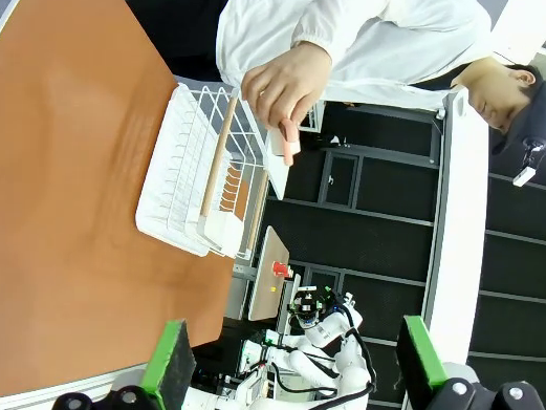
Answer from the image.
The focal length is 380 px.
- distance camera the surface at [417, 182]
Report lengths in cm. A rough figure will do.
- 532cm
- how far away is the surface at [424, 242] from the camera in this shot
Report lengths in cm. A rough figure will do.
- 510cm
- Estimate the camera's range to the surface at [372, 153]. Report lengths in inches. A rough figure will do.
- 217in
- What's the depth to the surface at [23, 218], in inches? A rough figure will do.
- 16in
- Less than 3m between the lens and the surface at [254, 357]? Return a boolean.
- true
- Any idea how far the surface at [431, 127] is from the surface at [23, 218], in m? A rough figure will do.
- 5.95m
